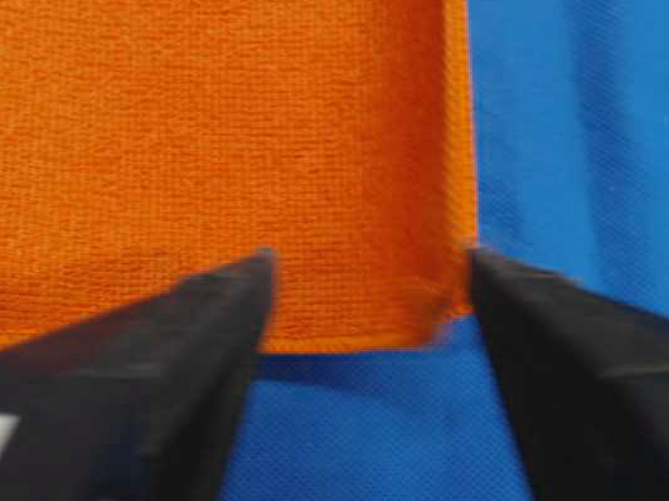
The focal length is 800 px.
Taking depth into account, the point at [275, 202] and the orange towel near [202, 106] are 1.2 inches apart.
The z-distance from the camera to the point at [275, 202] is 7.8 inches.
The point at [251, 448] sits 7.6 inches from the camera.
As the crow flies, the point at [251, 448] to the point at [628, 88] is 5.3 inches.
